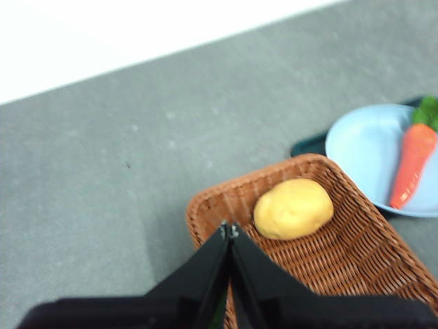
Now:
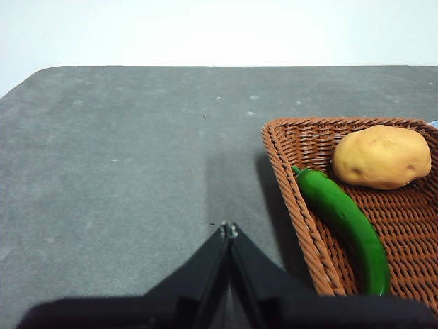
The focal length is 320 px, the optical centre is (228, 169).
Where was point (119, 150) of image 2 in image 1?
[58, 248]
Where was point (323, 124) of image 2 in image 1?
[240, 186]
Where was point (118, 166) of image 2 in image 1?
[65, 272]
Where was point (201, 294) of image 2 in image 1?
on the gripper
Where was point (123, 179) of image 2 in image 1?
[75, 287]
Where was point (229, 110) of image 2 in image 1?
[150, 145]
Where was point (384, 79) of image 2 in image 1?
[292, 44]
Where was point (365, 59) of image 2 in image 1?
[270, 15]
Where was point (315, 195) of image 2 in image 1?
hidden
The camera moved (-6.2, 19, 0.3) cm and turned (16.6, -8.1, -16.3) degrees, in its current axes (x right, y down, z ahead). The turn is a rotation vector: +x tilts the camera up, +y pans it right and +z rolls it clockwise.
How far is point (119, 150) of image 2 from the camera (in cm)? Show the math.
In image 1: (58, 248)
Lens distortion: small
Corrected for the turn = (58, 248) rotated by (-16.6, 8.1, 16.3) degrees = (71, 297)
Shift in y = 297 - 150 = 147 px
Pixels from centre = 297 - 169 = 128 px
Depth = (focal length × move down - pixels from centre × move ahead) / shift = (320 × 19 - 128 × 0.3) / 147 = (6080 - 38.4) / 147 = 6041.6 / 147 = 41.1 cm
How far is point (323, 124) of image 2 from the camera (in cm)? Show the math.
In image 1: (240, 186)
Lens distortion: small
Corrected for the turn = (240, 186) rotated by (-16.6, 8.1, 16.3) degrees = (268, 293)
Shift in y = 293 - 124 = 169 px
Pixels from centre = 293 - 169 = 124 px
Depth = (focal length × move down - pixels from centre × move ahead) / shift = (320 × 19 - 124 × 0.3) / 169 = (6080 - 37.2) / 169 = 6042.8 / 169 = 35.8 cm
